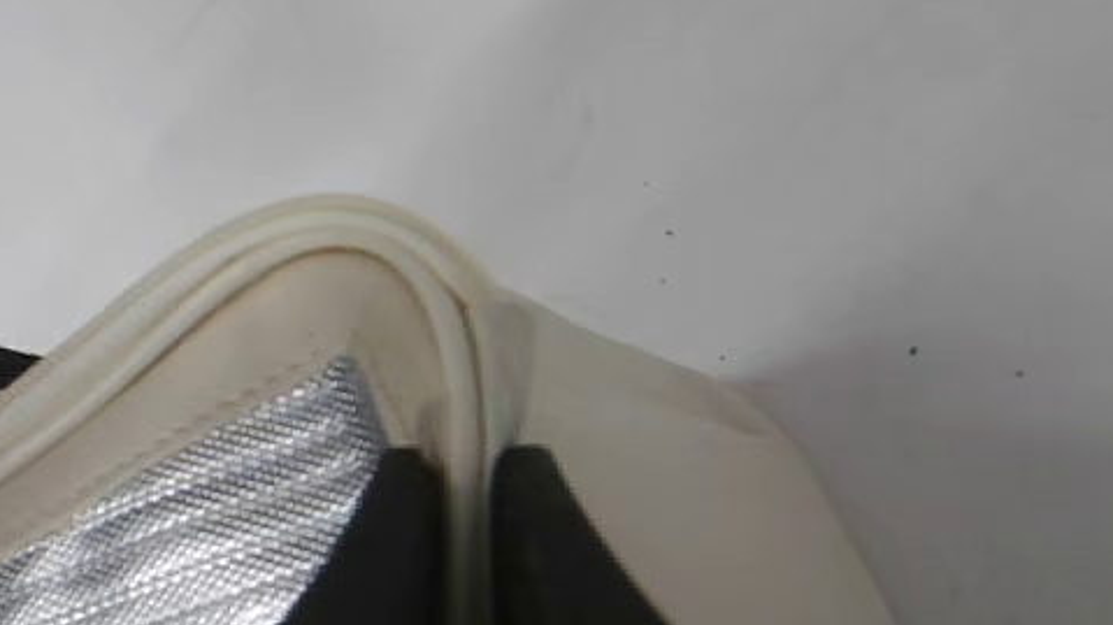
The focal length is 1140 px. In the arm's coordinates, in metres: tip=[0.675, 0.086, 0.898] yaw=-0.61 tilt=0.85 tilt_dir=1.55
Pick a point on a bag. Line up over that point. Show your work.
Bag: at (345, 579)
Where the gripper would land: (793, 562)
Gap right in the image ≈ 0.007 m (measured in the arm's xy plane; from this camera angle, the point appears left of the landing spot)
Gap up in the image ≈ -0.003 m
Image right, in the arm's axes = (cos(yaw), sin(yaw)) = (cos(-0.61), sin(-0.61)) = (0.820, -0.573)
Image up, in the arm's axes = (-sin(yaw), cos(yaw)) = (0.573, 0.820)
Move = gap right * image right + gap up * image up = 0.007 * (0.820, -0.573) + (-0.003) * (0.573, 0.820) = (0.004, -0.006) m
New position = tip + move = (0.675, 0.086) + (0.004, -0.006) = (0.679, 0.080) m
Distance to move = sqrt(0.004^2 + (-0.006)^2) = 0.007 m
Lined up to begin with (within 0.02 m)? 0.007 < 0.02, so yes
